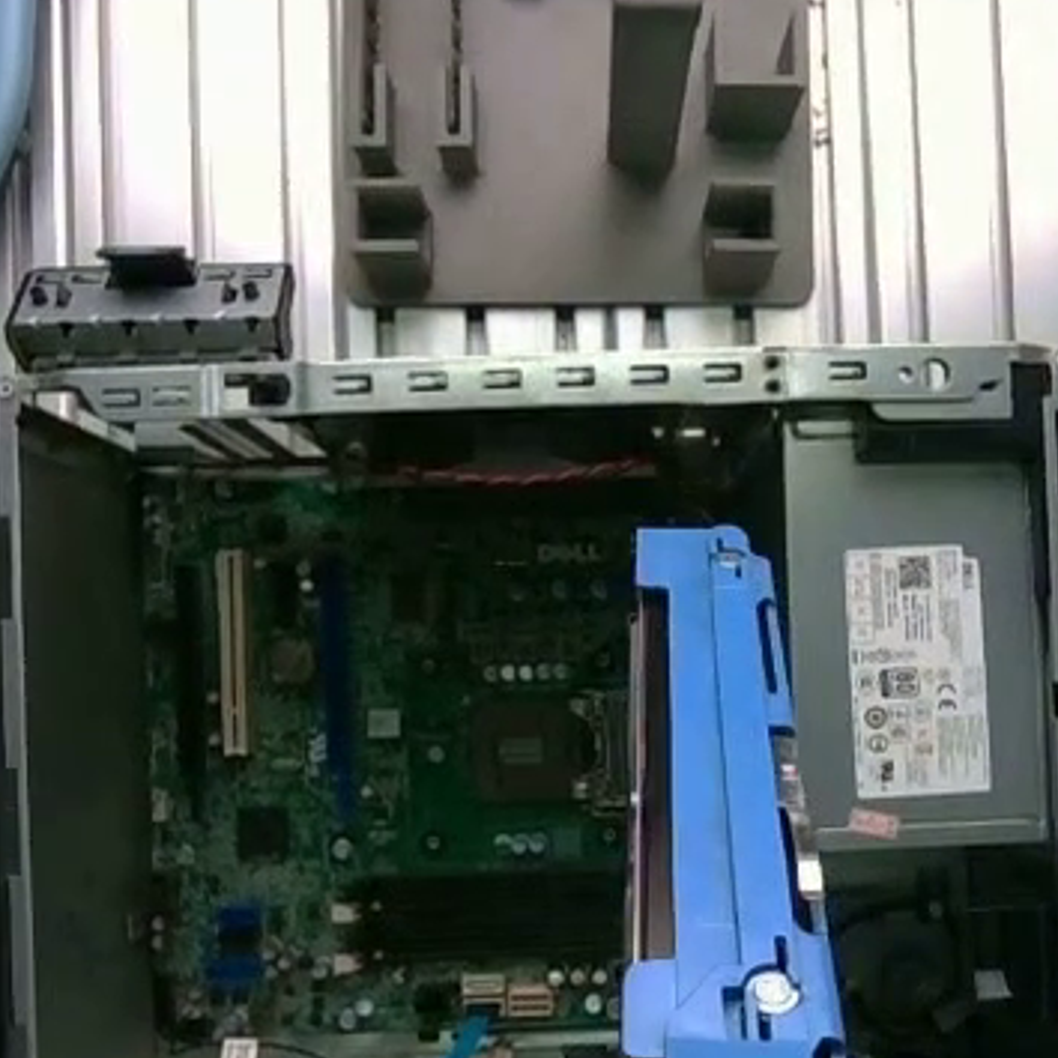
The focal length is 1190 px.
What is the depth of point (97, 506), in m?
0.461
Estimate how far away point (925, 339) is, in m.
0.536
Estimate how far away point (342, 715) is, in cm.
50.1
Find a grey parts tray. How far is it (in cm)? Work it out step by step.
Position in the image: (578, 79)
Edge pixels: (348, 106), (805, 106)
Span in pixels = 805 − 348 = 457 px
Physical span ≈ 19.4 cm
Distance from the camera = focal length × physical span / span in pixels = 1190 × 19.4 / 457 = 50.5 cm
